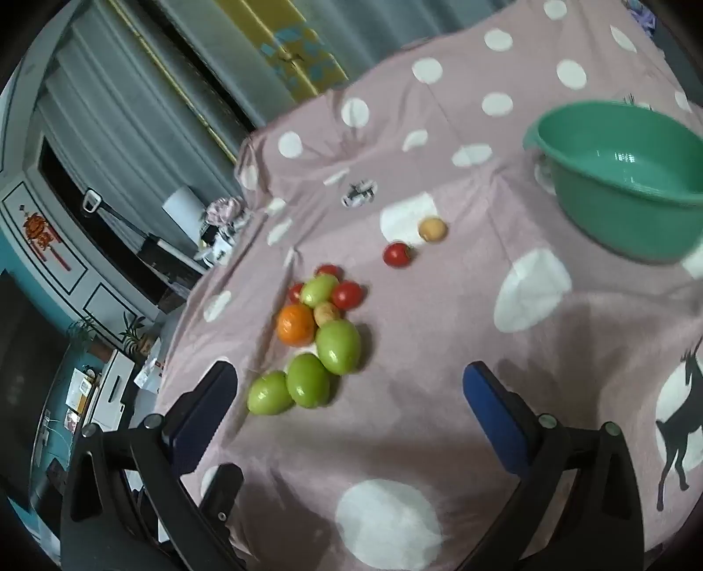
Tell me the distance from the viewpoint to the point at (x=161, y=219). ~1.290 m
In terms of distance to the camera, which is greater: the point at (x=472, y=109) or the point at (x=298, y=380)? the point at (x=472, y=109)
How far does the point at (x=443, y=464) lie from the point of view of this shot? ~0.115 m
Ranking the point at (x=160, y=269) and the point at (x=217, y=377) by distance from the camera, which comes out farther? the point at (x=160, y=269)
